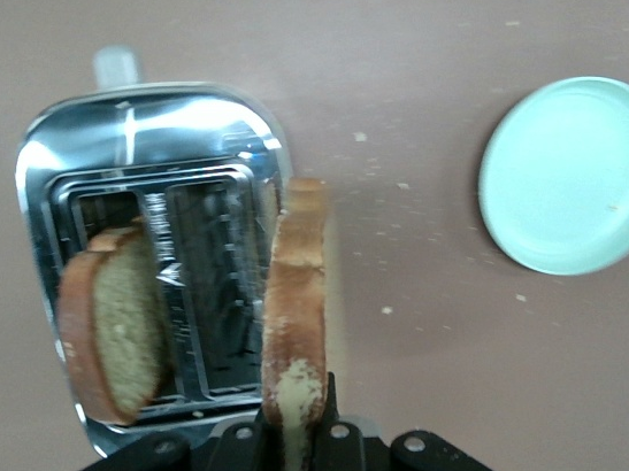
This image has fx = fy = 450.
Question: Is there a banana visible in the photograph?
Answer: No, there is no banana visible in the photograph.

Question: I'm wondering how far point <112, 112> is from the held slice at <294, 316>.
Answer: 0.178 m

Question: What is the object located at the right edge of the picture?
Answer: A light turquoise plate

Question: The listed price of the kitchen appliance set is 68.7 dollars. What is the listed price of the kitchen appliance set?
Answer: 68.7 dollars

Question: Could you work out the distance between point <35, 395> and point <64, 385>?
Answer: 0.033 m

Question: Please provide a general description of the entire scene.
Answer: A shiny metallic toaster stands on a plain brownish surface with a slice of bread resting in its left slot. A dark gripper at the bottom holds another slice of bread beside the toaster. A light turquoise plate lies to the right, and small crumbs are scattered across the surface.

